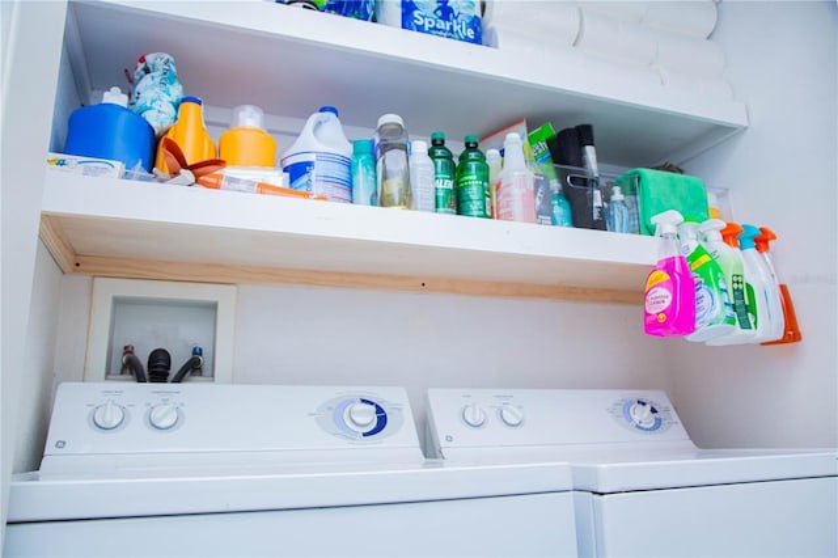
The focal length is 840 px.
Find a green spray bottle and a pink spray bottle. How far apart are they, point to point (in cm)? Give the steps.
Green spray bottle: pixel (731, 278), depth ≈ 176.1 cm
Pink spray bottle: pixel (669, 283), depth ≈ 171.6 cm
Difference across the image ≈ 14.3 cm
Depth difference = 176.1 − 171.6 = 4.5 cm
Straight-line distance = √(difference across the image² + depth difference²) = √(14.3² + 4.5²) = 15.0 cm
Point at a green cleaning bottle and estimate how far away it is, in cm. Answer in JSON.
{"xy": [706, 288], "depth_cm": 171.5}
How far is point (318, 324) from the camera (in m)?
1.903
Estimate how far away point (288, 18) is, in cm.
165.7
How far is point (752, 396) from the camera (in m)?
1.977
